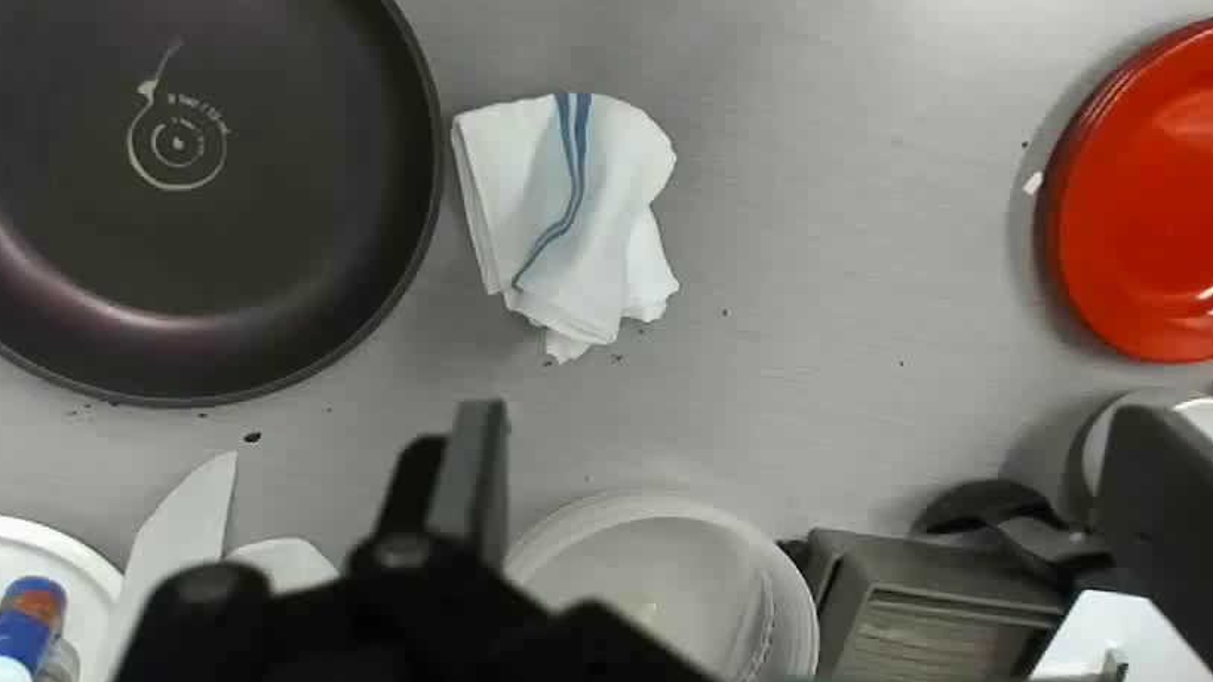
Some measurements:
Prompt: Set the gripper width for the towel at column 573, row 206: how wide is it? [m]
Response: about 0.118 m

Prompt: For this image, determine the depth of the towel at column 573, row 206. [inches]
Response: about 27.5 in

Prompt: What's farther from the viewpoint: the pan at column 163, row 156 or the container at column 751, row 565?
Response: the container

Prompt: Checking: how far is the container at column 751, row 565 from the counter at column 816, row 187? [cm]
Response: about 27.9 cm

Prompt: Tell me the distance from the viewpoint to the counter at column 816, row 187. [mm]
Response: about 753 mm

